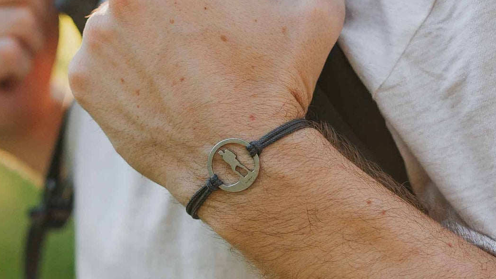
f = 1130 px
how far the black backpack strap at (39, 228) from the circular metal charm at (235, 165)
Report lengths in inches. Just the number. 11.5
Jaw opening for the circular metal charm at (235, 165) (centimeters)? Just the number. 2.3
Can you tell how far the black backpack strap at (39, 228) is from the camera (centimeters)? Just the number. 74.7
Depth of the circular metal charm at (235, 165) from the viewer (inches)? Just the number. 19.2
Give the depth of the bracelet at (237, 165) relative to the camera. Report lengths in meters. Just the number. 0.488
